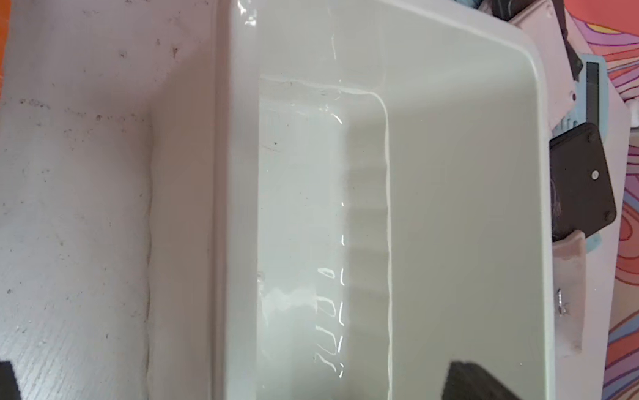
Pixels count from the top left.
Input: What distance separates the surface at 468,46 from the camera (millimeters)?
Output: Maybe 229 mm.
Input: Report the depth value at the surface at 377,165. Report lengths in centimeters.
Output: I'd say 35.0 cm.
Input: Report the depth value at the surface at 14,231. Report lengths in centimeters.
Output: Maybe 19.5 cm.
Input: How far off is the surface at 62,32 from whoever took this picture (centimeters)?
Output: Roughly 20.3 cm.
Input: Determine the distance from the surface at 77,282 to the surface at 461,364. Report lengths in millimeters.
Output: My estimate is 203 mm.
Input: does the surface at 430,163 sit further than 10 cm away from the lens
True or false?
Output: True.
